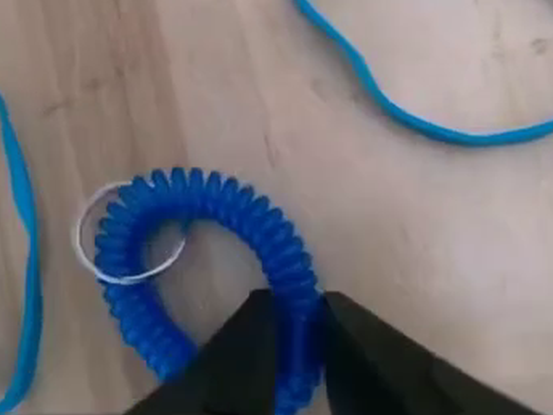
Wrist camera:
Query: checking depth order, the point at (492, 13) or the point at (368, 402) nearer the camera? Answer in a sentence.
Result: The nearer to the camera, of the point at (492, 13) and the point at (368, 402), is the point at (368, 402).
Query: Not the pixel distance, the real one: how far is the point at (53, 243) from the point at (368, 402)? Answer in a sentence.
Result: Measured in 3D, the distance from the point at (53, 243) to the point at (368, 402) is 6.8 cm.
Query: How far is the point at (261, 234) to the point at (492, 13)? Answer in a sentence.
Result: The real-world distance between the point at (261, 234) and the point at (492, 13) is approximately 5.9 cm.
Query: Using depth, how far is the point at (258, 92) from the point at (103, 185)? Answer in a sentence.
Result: The actual distance between the point at (258, 92) and the point at (103, 185) is close to 3.6 cm.
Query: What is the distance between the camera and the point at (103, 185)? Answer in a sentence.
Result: The point at (103, 185) has a depth from the camera of 10.4 cm.
